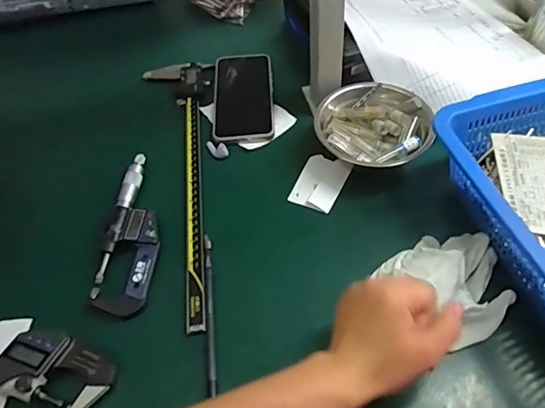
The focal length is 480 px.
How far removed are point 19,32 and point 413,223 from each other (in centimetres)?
68.5

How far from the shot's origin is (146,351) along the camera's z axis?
42.4 centimetres

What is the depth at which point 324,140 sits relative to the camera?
520 millimetres

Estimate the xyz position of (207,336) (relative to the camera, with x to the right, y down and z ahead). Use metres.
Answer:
(-0.054, 0.114, 0.425)

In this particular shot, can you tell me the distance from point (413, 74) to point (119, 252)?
0.371 meters

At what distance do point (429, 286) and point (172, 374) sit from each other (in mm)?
221

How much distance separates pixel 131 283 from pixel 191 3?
497 millimetres

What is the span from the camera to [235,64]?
854mm

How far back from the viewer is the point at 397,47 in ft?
1.782

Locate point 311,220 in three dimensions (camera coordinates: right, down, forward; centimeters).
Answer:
(4.3, 1.6, 49.3)

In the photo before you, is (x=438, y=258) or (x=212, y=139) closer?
(x=438, y=258)

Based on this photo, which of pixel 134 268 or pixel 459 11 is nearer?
pixel 134 268

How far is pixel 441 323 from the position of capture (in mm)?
328

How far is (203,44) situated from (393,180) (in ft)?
1.301

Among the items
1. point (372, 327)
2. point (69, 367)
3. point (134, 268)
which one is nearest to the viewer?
point (372, 327)

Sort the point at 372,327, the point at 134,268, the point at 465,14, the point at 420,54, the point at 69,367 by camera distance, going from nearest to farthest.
the point at 372,327 < the point at 69,367 < the point at 134,268 < the point at 420,54 < the point at 465,14

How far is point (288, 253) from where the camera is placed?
471 mm

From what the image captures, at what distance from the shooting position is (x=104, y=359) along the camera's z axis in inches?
16.29

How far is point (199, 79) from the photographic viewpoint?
2.096ft

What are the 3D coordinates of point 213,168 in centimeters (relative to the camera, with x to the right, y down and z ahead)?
(-6.5, -4.1, 55.0)

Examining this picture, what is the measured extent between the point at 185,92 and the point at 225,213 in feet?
0.666

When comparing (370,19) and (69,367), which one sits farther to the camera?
(370,19)

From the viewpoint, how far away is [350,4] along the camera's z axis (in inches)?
23.01
